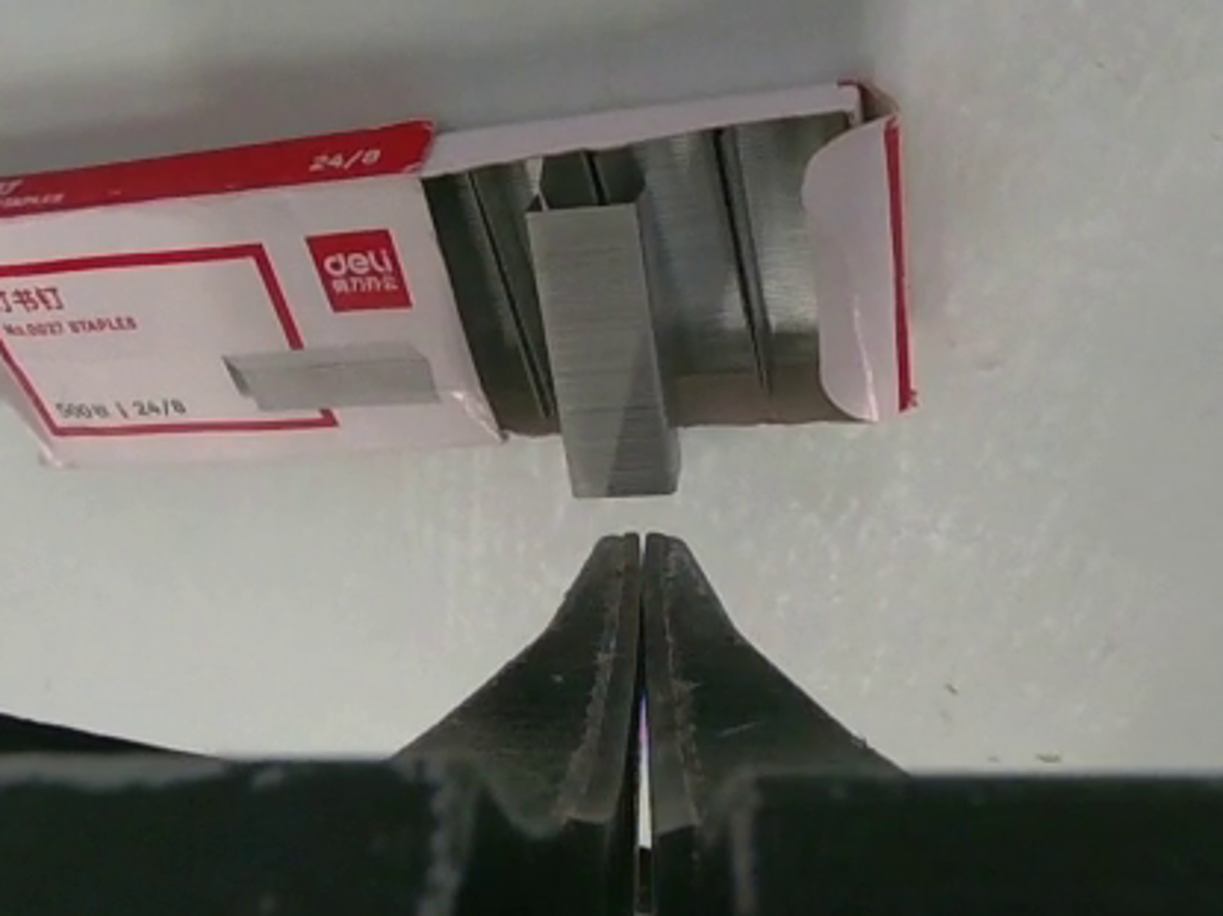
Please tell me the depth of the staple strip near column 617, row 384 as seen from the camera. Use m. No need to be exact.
0.14
